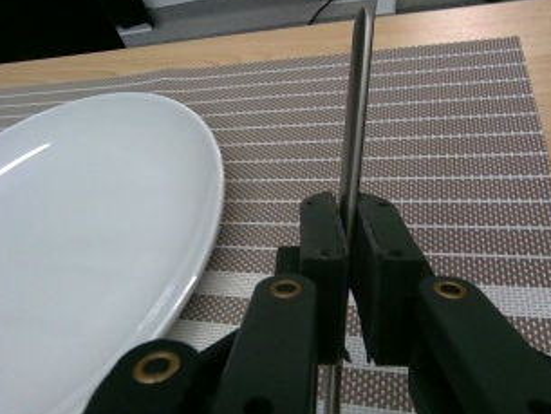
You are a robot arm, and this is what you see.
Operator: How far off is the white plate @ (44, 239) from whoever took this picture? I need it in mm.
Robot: Roughly 213 millimeters.
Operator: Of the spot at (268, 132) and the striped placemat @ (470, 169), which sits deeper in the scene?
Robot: I'd go with the spot at (268, 132).
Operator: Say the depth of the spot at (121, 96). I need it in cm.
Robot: Depth: 24.7 centimeters.
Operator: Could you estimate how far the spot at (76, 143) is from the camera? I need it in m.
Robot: It's 0.251 meters away.
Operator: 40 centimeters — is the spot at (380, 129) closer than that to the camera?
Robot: Yes.
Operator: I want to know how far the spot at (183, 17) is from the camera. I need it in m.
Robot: The depth is 1.758 meters.
